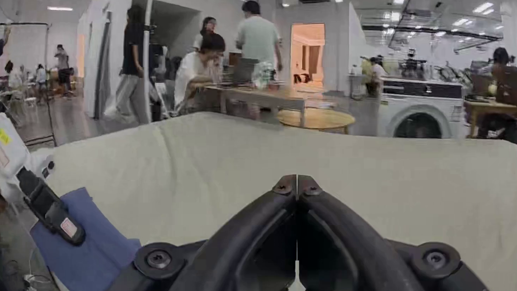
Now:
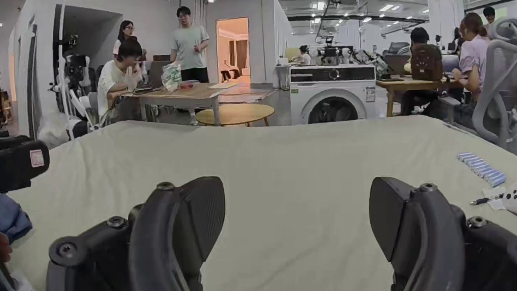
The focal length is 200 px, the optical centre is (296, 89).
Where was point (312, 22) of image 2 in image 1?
[384, 32]
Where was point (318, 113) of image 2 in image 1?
[402, 127]
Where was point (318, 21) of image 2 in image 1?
[391, 32]
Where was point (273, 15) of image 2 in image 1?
[349, 23]
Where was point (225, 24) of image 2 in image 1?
[300, 29]
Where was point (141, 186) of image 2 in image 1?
[235, 181]
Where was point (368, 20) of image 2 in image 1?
[442, 34]
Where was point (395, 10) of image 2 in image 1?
[469, 24]
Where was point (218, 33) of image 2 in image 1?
[292, 37]
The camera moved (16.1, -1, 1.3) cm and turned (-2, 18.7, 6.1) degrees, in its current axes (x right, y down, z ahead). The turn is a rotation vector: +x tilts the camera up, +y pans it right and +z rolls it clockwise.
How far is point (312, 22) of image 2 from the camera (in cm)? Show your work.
Match in image 1: (384, 32)
Lens distortion: too large to triangulate
Depth by eye ~ 753.8 cm
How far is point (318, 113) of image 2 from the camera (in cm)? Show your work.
Match in image 1: (402, 127)
Lens distortion: too large to triangulate
Depth by eye ~ 138.9 cm
